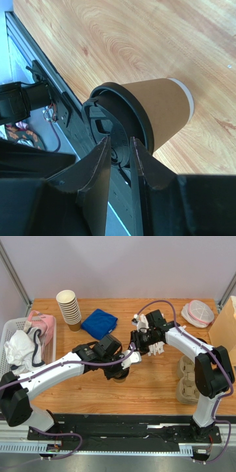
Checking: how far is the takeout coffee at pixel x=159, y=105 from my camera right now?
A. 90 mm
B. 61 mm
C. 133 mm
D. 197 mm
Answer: D. 197 mm
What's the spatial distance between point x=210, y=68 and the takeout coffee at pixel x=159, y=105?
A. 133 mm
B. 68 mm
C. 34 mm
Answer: B. 68 mm
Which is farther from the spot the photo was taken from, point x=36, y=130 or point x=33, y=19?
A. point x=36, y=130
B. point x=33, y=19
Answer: A. point x=36, y=130
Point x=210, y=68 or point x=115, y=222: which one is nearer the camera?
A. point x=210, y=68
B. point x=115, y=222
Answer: A. point x=210, y=68
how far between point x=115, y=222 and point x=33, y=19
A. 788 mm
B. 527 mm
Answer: B. 527 mm
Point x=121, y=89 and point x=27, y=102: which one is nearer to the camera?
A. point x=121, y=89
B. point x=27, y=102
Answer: A. point x=121, y=89
